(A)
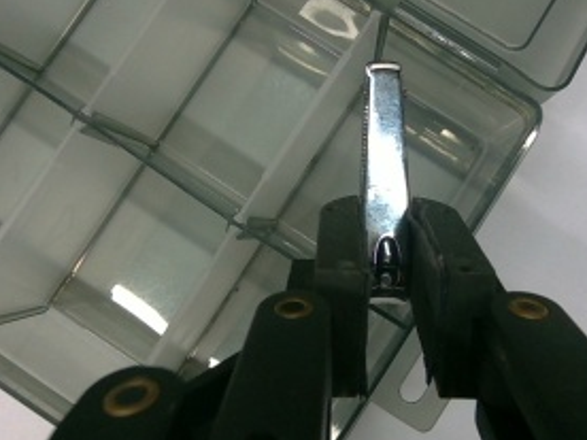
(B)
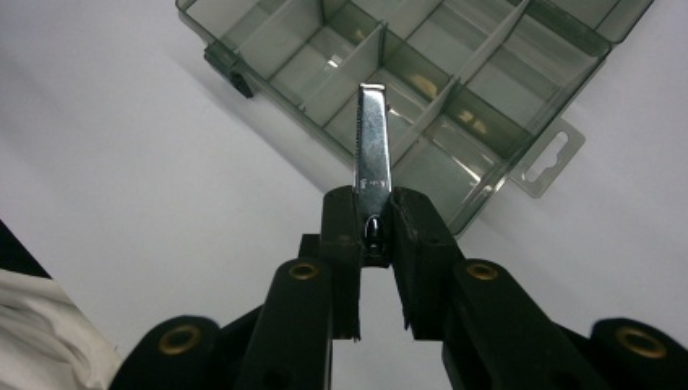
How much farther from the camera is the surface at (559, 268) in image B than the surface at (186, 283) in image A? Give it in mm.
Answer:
35 millimeters
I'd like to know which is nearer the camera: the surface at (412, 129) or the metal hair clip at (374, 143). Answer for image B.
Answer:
the metal hair clip at (374, 143)
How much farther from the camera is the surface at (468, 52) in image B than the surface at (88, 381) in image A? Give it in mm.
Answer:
59 millimeters
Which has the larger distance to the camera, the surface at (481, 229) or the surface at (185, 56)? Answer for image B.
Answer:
the surface at (185, 56)
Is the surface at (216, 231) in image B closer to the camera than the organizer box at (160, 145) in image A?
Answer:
no
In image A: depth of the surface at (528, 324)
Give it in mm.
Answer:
about 61 millimeters
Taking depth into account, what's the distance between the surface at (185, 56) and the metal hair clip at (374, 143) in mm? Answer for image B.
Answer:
about 197 millimeters
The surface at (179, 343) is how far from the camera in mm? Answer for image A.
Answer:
about 143 millimeters
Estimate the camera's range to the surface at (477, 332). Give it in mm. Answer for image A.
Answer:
about 68 millimeters
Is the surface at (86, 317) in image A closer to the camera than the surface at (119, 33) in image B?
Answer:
yes
